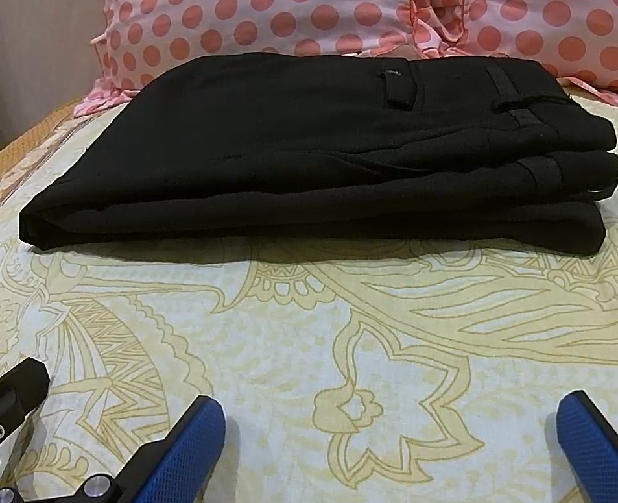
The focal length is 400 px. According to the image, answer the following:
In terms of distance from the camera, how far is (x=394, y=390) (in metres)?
0.114

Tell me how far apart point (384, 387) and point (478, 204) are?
0.270 ft

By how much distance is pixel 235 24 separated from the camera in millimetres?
381

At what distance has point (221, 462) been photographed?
0.346ft

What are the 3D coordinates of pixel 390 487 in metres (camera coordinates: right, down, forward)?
(0.019, 0.063, 0.092)

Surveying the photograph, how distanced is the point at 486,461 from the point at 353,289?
0.260 ft

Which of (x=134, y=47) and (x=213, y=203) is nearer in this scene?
(x=213, y=203)

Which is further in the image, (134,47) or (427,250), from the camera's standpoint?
(134,47)

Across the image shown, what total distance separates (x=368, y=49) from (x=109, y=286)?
0.327m

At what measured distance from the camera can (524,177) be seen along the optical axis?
0.142 meters

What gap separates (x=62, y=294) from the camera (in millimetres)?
182

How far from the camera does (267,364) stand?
13.0 centimetres

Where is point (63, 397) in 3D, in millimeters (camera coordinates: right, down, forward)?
(-102, 53, 131)

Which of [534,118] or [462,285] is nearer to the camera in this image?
[462,285]

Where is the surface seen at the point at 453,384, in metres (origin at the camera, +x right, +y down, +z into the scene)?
(0.044, 0.041, 0.112)

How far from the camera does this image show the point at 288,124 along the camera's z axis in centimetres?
21.6

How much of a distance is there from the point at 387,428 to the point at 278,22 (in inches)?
15.67

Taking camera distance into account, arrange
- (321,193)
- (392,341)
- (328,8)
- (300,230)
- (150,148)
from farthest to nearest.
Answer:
(328,8) → (150,148) → (300,230) → (321,193) → (392,341)

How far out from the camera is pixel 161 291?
0.549 ft

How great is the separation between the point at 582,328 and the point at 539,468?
5.8 cm

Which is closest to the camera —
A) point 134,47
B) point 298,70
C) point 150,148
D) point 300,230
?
point 300,230

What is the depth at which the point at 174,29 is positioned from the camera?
1.295 feet

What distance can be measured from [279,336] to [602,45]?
0.403m
